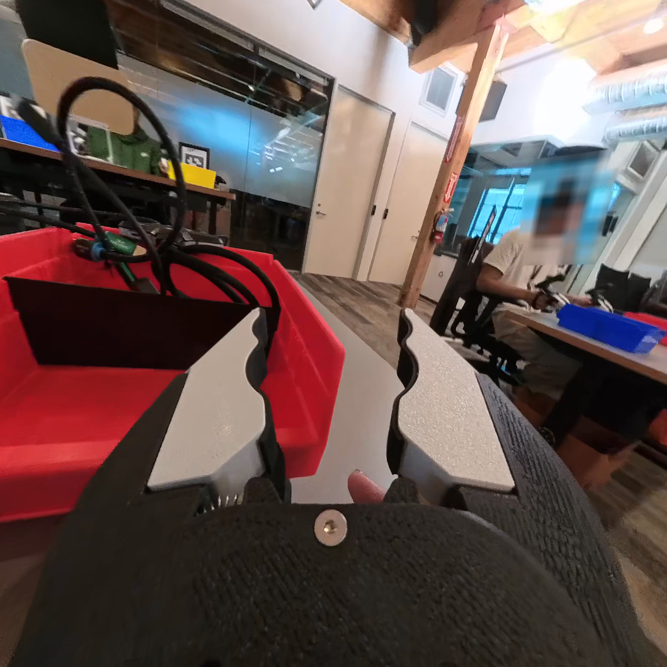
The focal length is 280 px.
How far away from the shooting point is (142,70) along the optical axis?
2.79 metres

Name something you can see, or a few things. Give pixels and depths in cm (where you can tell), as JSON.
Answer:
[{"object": "red bin", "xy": [303, 361], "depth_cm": 19.5}, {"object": "blue bin", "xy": [606, 328], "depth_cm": 110.2}, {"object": "yellow bin", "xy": [196, 176]}, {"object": "seated person", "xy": [512, 274], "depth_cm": 160.1}, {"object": "black divider", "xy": [119, 328], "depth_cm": 22.5}]

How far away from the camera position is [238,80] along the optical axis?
10.285 ft

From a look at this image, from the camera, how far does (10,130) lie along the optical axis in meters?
1.38

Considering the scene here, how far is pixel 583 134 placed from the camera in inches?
147.77

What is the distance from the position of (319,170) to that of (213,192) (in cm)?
271.3

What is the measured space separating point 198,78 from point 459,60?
134.26 inches

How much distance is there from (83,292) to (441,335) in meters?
1.95

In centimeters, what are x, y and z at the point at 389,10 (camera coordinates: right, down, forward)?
(65.2, -378.2, 327.4)

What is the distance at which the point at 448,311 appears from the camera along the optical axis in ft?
6.19

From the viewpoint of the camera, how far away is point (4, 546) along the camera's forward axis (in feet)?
0.42

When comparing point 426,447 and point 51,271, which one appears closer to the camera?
point 426,447

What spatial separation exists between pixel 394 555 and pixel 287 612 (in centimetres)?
1.8

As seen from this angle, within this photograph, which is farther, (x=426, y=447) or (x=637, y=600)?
(x=637, y=600)

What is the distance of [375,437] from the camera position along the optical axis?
24.9 cm

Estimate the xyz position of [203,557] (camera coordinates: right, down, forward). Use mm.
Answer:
(-22, 37, 46)

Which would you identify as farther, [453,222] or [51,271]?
[453,222]

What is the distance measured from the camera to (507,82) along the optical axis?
154.90 inches
